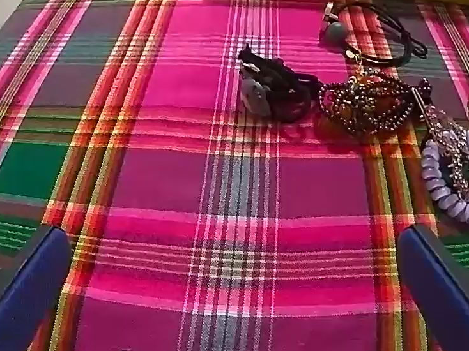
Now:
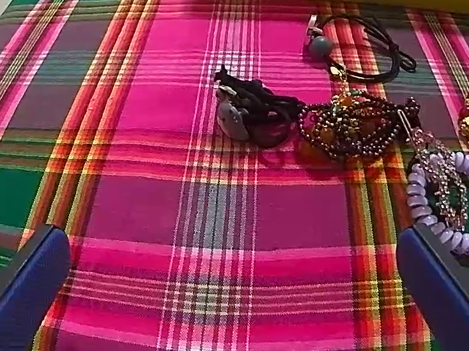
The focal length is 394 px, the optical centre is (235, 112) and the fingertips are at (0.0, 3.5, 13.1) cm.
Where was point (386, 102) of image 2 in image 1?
[400, 83]
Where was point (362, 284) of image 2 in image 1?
[381, 251]
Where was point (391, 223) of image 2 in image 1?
[407, 194]
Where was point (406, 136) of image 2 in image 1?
[420, 113]
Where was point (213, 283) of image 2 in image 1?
[238, 248]
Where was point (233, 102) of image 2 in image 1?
[256, 79]
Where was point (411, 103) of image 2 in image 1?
[423, 84]
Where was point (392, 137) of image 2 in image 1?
[406, 115]
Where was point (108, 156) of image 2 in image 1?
[134, 130]
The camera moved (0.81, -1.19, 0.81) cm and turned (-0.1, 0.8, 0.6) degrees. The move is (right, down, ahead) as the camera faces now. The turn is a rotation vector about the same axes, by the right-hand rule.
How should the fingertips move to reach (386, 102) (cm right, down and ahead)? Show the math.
In image 1: (400, 83)
Lens distortion: too large to triangulate
Estimated depth: about 18.6 cm
Right of the camera: about 7.6 cm
Down from the camera: about -0.5 cm
Offset = (right, down, depth) - fingertips = (7.6, -0.5, 18.6) - (0.0, 3.5, 13.1) = (7.6, -4.0, 5.5) cm
Between the fingers? no
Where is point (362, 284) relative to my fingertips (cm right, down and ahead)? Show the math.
In image 1: (381, 251)
Lens distortion: too large to triangulate
Estimated depth: about 13.7 cm
Right of the camera: about 5.0 cm
Down from the camera: about 6.7 cm
Offset = (right, down, depth) - fingertips = (5.0, 6.7, 13.7) - (0.0, 3.5, 13.1) = (5.0, 3.2, 0.6) cm
Between the fingers? no
